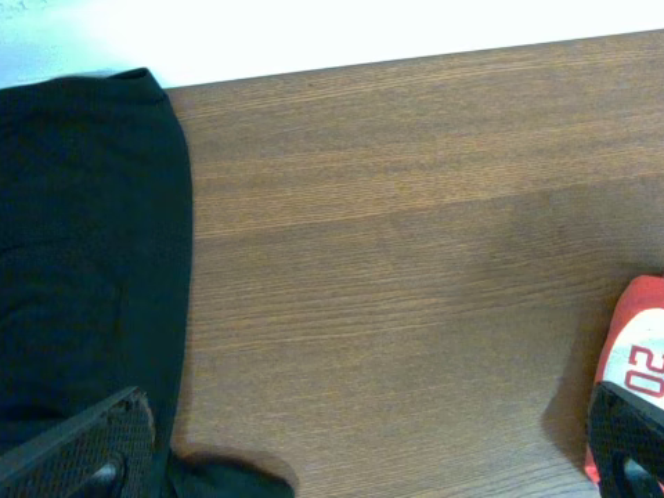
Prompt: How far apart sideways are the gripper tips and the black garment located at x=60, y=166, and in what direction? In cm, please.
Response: Left: 27.9 cm

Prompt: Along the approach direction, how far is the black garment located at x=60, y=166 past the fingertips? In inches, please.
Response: 12.5 in

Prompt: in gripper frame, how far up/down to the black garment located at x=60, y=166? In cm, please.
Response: Down: 3.6 cm

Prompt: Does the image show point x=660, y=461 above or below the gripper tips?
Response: Below

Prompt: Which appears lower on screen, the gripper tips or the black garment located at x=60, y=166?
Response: The gripper tips

